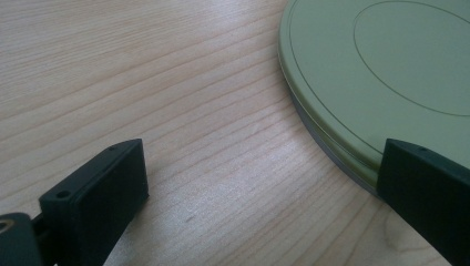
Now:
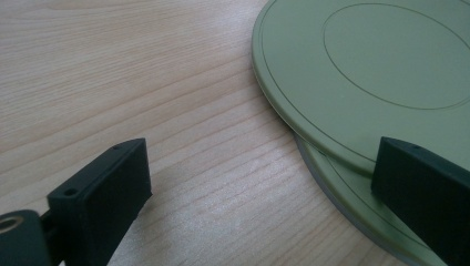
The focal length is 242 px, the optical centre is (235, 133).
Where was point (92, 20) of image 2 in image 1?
out of view
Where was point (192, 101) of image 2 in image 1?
[191, 70]
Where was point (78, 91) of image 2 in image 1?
[73, 61]
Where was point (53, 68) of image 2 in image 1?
[45, 38]
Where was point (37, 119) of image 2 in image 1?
[32, 88]
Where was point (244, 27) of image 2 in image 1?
out of view
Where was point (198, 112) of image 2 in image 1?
[198, 80]
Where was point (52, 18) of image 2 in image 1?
out of view
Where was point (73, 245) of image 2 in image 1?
on the gripper
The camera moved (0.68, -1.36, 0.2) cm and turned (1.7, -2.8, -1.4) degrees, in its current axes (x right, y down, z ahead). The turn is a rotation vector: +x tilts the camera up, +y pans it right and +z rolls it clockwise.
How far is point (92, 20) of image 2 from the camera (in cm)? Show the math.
In image 1: out of view, so can't triangulate
Depth by eye ~ 15.9 cm
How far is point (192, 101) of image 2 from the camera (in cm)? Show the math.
In image 1: (191, 70)
Lens distortion: small
Corrected for the turn = (191, 70) rotated by (-1.7, 2.8, 1.4) degrees = (205, 77)
Parallax in y = 77 - 101 = -24 px
Pixels from centre = 77 - 133 = -56 px
Depth = (focal length * move down - pixels from centre * move ahead) / parallax = (242 * (-1.36) - (-56) * 0.2) / (-24) = (-329.12 - (-11.2)) / (-24) = -317.92 / (-24) = 13.2 cm
